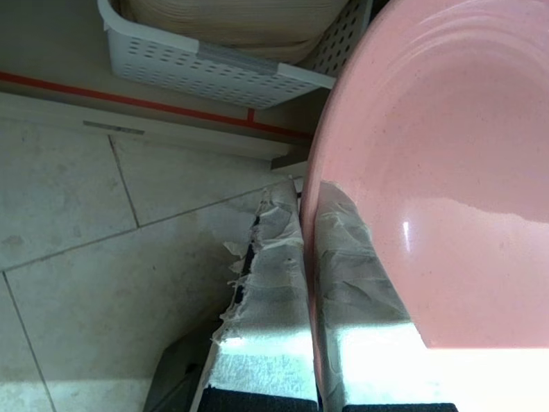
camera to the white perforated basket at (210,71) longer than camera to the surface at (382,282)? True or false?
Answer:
True
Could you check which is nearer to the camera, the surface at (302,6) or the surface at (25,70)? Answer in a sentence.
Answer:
Of the two, the surface at (302,6) and the surface at (25,70), the one nearest the camera is the surface at (302,6).
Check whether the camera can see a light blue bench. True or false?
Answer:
False
